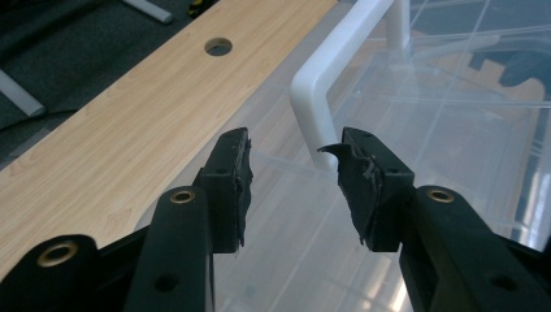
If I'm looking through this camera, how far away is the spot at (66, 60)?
135.9 cm
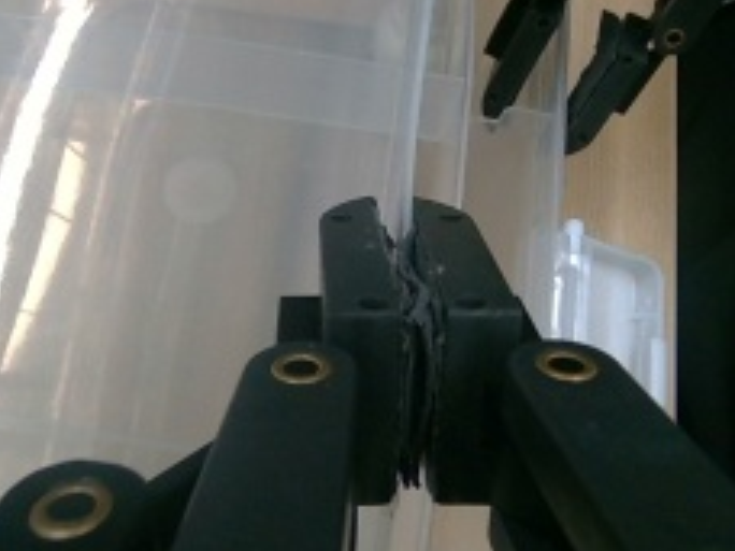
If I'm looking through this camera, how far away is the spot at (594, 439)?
6.8 cm
